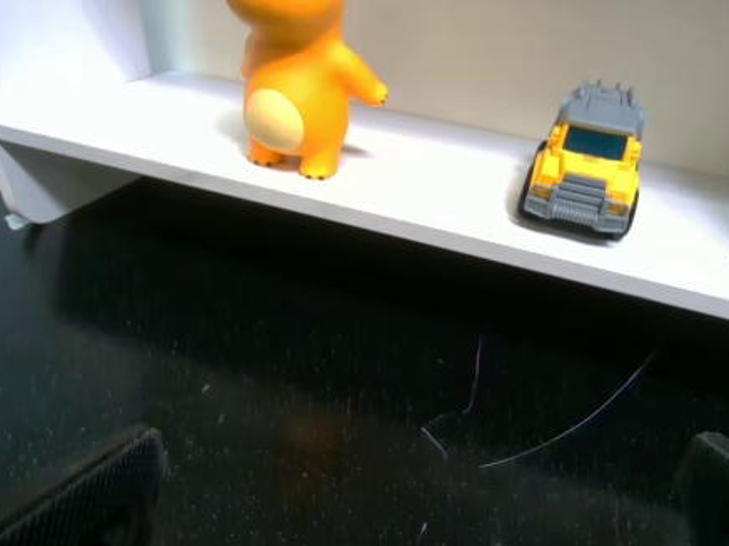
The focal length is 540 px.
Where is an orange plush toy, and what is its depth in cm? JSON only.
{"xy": [304, 69], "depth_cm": 30.8}
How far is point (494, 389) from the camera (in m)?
0.331
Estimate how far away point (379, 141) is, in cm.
41.3
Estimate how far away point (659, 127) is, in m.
0.416
